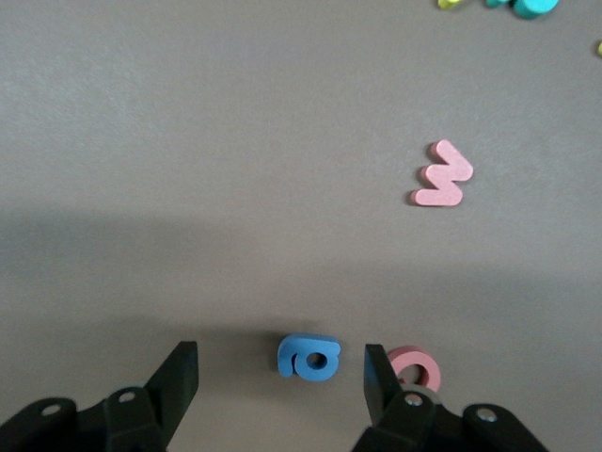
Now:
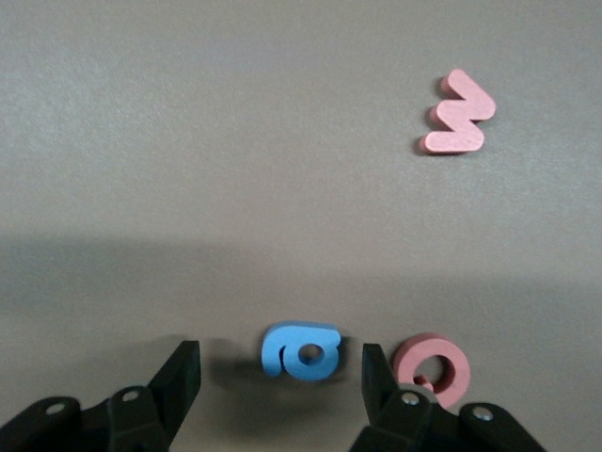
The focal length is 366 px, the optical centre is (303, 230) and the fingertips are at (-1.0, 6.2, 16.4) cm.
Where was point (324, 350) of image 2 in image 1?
[327, 358]
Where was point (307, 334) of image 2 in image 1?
[314, 345]
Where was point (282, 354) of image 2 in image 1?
[294, 359]
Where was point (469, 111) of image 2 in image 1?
[452, 174]
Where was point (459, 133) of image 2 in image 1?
[443, 191]
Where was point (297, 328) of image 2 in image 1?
[306, 340]
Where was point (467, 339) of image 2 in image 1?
[440, 351]
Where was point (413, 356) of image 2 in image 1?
[396, 364]
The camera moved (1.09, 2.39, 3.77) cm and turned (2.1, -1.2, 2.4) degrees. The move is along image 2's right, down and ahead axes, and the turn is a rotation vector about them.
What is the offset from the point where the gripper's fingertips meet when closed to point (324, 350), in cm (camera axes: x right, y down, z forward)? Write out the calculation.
Match in image 1: (327, 358)
Lens distortion: small
Corrected for the turn = (327, 358) rotated by (-2.1, 1.2, -2.4) degrees = (341, 372)
Disparity in y = 372 - 350 = 22 px
Pixels from centre = 372 - 230 = 142 px
Depth = (focal length · move down - pixels from centre · move ahead) / disparity = (366 · 2.39 - 142 · 3.77) / 22 = (874.74 - 535.34) / 22 = 339.4 / 22 = 15.4 cm
Right of the camera = (x - centre x) · depth / focal length = (324 - 303) · 15.4 / 366 = 0.9 cm
Down from the camera = (y - centre y) · depth / focal length = (350 - 230) · 15.4 / 366 = 5.0 cm
Offset = (right, down, depth) - fingertips = (0.9, 5.0, 15.4) - (-1.0, 6.2, 16.4) = (1.9, -1.2, -1.0) cm
Between the fingers? maybe
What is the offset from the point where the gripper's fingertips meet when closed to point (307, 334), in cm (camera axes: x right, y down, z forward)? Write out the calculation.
Match in image 1: (314, 345)
Lens distortion: small
Corrected for the turn = (314, 345) rotated by (-2.1, 1.2, -2.4) degrees = (327, 359)
Disparity in y = 359 - 334 = 25 px
Pixels from centre = 359 - 230 = 129 px
Depth = (focal length · move down - pixels from centre · move ahead) / disparity = (366 · 2.39 - 129 · 3.77) / 25 = (874.74 - 486.33) / 25 = 388.41 / 25 = 15.5 cm
Right of the camera = (x - centre x) · depth / focal length = (307 - 303) · 15.5 / 366 = 0.2 cm
Down from the camera = (y - centre y) · depth / focal length = (334 - 230) · 15.5 / 366 = 4.4 cm
Offset = (right, down, depth) - fingertips = (0.2, 4.4, 15.5) - (-1.0, 6.2, 16.4) = (1.2, -1.8, -0.9) cm
Between the fingers? maybe
